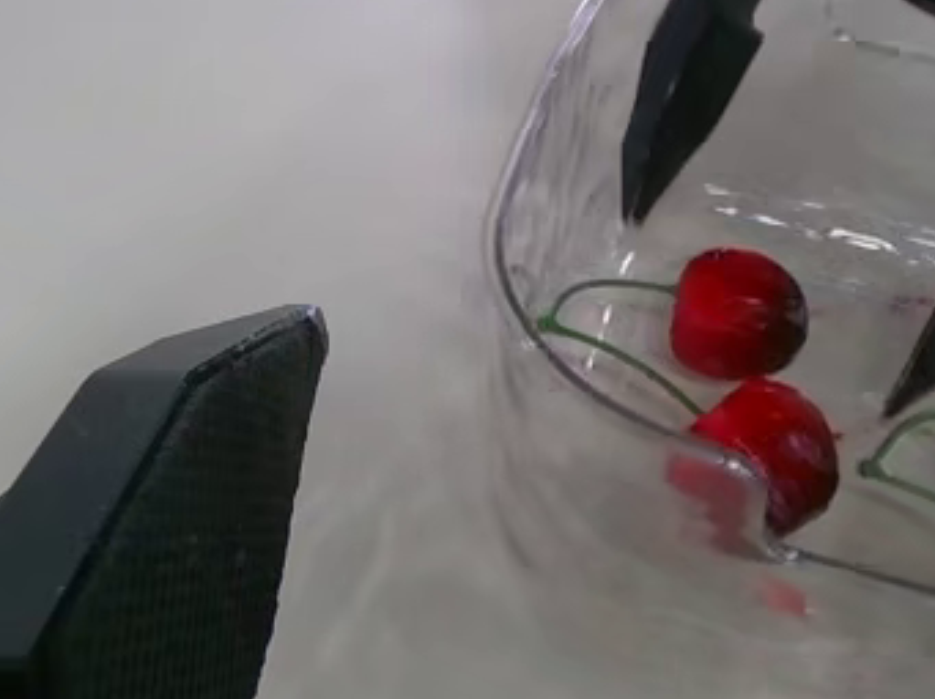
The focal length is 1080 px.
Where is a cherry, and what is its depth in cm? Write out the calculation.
Location: (741, 302)
Edge pixels: (673, 313), (804, 313)
Span in the image = 804 - 673 = 131 px
Physical span ≈ 2.9 cm
Distance from the camera = focal length × physical span / span in the image = 1080 × 2.9 / 131 = 23.9 cm
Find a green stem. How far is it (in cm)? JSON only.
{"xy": [870, 467], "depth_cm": 23.3}
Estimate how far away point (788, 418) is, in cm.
20.6
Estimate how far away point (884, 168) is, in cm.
29.7
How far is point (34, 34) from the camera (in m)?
0.308
